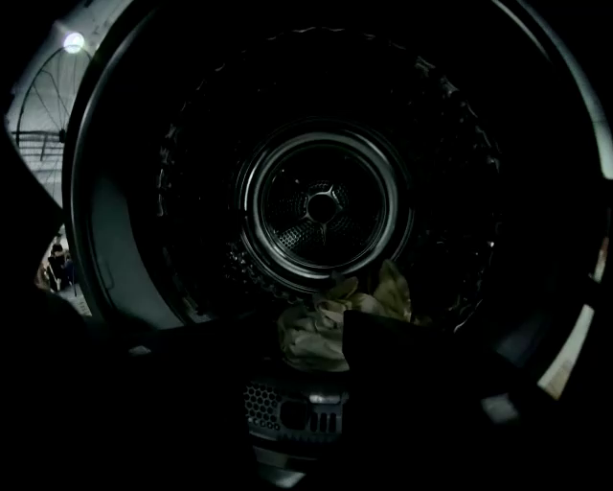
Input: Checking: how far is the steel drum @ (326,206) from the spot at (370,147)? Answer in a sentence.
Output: The direct distance between the steel drum @ (326,206) and the spot at (370,147) works out to 24.8cm.
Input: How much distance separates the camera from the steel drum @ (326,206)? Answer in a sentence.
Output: From the lens, the steel drum @ (326,206) is about 47.6cm away.
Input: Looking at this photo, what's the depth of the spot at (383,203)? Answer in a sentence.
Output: The distance from the camera to the spot at (383,203) is 42.7cm.
